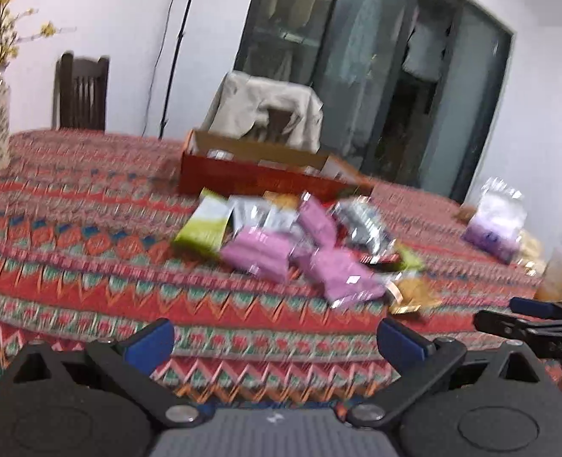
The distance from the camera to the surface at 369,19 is 2.1m.
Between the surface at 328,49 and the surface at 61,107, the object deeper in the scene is the surface at 328,49.
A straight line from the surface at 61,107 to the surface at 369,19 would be 2.4m long.
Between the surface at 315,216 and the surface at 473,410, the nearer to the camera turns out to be the surface at 473,410.
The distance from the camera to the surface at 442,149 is 2.5m.
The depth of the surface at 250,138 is 1.5m.
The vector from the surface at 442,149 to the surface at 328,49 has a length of 1.3m.
